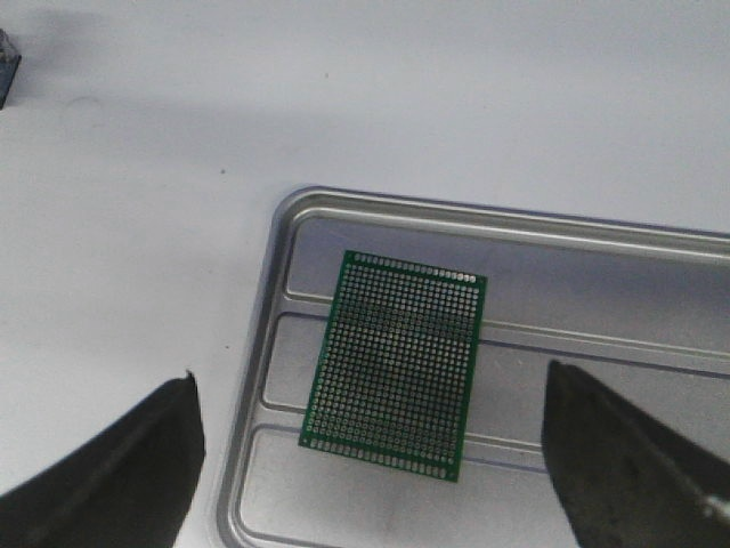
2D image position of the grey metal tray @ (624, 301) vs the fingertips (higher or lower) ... higher
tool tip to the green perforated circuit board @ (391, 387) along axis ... 3.5 inches
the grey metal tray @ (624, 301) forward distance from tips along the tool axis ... 4.4 inches
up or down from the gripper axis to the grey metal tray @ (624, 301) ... down
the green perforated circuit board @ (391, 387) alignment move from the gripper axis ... right by 0.3 inches, down by 2.0 inches
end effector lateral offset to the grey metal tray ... right by 4.0 inches
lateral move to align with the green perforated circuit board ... right by 0.3 inches
